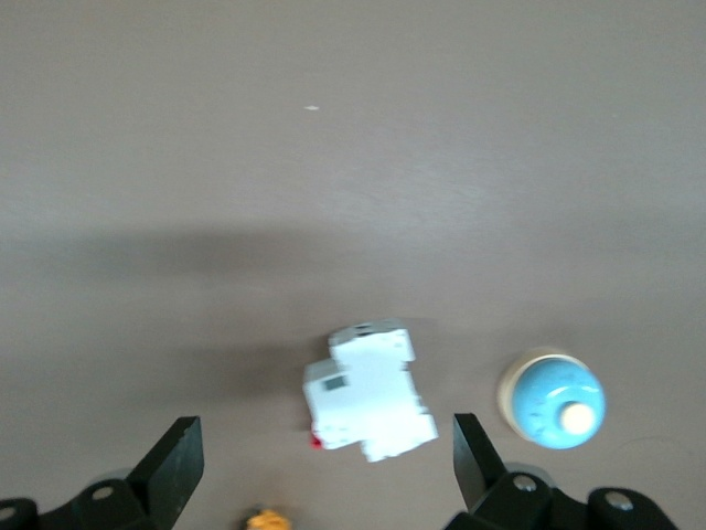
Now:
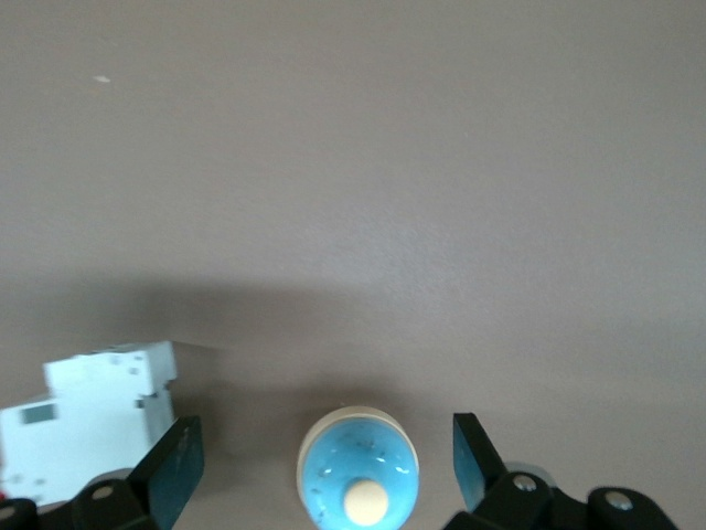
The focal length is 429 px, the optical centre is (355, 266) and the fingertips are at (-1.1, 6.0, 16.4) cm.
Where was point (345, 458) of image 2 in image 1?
[554, 389]
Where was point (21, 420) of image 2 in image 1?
[323, 388]
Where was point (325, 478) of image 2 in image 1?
[543, 405]
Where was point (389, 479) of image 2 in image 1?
[590, 400]
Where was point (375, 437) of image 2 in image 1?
[573, 372]
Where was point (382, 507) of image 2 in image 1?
[589, 420]
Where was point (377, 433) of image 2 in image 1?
[572, 368]
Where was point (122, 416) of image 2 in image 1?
[394, 378]
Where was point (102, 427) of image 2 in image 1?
[381, 388]
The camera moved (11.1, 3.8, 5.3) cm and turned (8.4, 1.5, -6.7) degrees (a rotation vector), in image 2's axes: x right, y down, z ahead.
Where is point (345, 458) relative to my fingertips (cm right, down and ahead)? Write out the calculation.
Match in image 1: (554, 389)
Lens distortion: small
With the camera's turn undone = (554, 389) rotated by (-8.4, -1.5, 6.7) degrees = (532, 482)
Parallax in x = 532 - 345 = 187 px
Pixels from centre = 532 - 355 = 177 px
Depth = (focal length · move right - pixels from centre · move ahead) / parallax = (429 · 11.1 - 177 · 5.3) / 187 = (4761.9 - 938.1) / 187 = 3823.8 / 187 = 20.4 cm
Right of the camera = (x - centre x) · depth / focal length = (345 - 355) · 20.4 / 429 = -0.5 cm
Down from the camera = (y - centre y) · depth / focal length = (458 - 266) · 20.4 / 429 = 9.1 cm
Offset = (right, down, depth) - fingertips = (-0.5, 9.1, 20.4) - (-1.1, 6.0, 16.4) = (0.6, 3.1, 4.0) cm
Between the fingers? no
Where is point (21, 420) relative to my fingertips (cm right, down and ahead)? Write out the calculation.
Match in image 1: (323, 388)
Lens distortion: small
With the camera's turn undone = (323, 388) rotated by (-8.4, -1.5, 6.7) degrees = (291, 454)
Parallax in x = 291 - 21 = 270 px
Pixels from centre = 291 - 355 = -64 px
Depth = (focal length · move right - pixels from centre · move ahead) / parallax = (429 · 11.1 - (-64) · 5.3) / 270 = (4761.9 - (-339.2)) / 270 = 5101.1 / 270 = 18.9 cm
Right of the camera ≈ -14.9 cm
Down from the camera ≈ 6.8 cm
Offset = (right, down, depth) - fingertips = (-14.9, 6.8, 18.9) - (-1.1, 6.0, 16.4) = (-13.8, 0.8, 2.5) cm
Between the fingers? no
